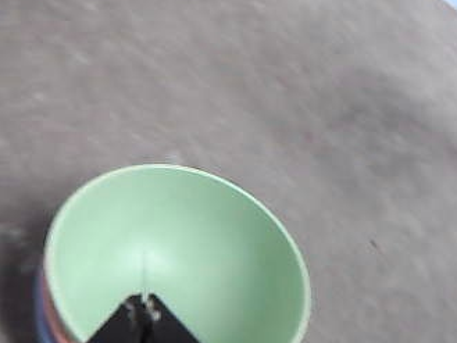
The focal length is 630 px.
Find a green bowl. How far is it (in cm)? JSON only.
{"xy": [174, 232], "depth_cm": 43.1}
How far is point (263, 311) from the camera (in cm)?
39.5
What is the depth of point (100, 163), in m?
0.545
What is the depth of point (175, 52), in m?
0.679
